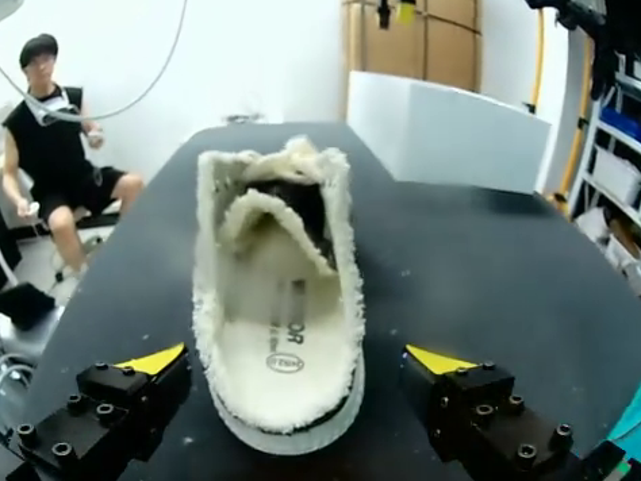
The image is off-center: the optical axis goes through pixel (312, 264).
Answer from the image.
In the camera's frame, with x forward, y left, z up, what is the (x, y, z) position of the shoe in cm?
(16.6, 1.1, -2.6)
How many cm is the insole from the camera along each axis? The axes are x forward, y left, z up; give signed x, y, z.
(13.9, 0.7, -4.6)
